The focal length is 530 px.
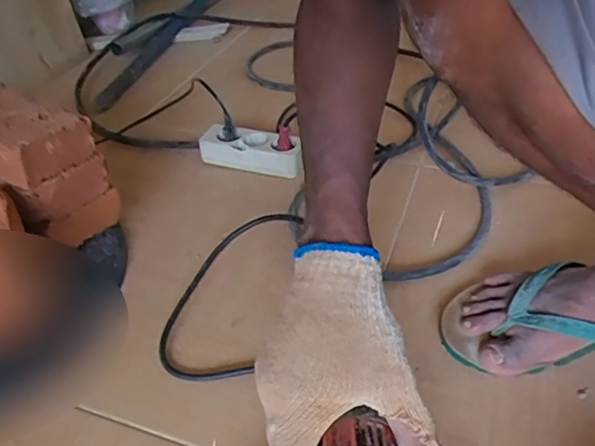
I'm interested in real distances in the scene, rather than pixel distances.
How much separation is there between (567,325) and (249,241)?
361mm

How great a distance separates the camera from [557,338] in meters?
0.500

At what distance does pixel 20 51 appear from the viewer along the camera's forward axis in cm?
97.3

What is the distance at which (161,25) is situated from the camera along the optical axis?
1217 mm

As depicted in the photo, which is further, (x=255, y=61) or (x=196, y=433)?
(x=255, y=61)

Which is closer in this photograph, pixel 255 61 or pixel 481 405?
pixel 481 405

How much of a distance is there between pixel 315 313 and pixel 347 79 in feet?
0.558

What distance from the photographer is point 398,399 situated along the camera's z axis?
0.316 meters

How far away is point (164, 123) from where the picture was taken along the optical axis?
0.933 m

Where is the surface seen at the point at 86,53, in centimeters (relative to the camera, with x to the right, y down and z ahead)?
(-46.1, -37.0, 115.6)

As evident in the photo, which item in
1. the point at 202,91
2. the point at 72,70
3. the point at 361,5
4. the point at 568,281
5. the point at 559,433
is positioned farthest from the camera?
the point at 72,70

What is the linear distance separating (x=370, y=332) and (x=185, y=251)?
0.391 m

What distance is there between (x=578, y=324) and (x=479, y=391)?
11.0 cm

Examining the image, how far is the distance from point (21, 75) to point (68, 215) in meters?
0.623

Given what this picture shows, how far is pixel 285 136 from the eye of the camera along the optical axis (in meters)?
0.770

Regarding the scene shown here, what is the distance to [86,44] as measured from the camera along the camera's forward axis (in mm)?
1143

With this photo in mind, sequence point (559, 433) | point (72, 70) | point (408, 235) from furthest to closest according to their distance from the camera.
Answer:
point (72, 70) > point (408, 235) > point (559, 433)

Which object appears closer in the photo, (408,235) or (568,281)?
(568,281)

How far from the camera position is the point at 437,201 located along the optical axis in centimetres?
71.9

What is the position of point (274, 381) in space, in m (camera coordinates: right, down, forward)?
(-0.014, 0.098, 0.326)

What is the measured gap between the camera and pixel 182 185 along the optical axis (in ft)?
2.595

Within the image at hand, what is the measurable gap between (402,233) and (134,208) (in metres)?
0.377

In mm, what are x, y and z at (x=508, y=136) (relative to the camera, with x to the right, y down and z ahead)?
(138, -57, 347)
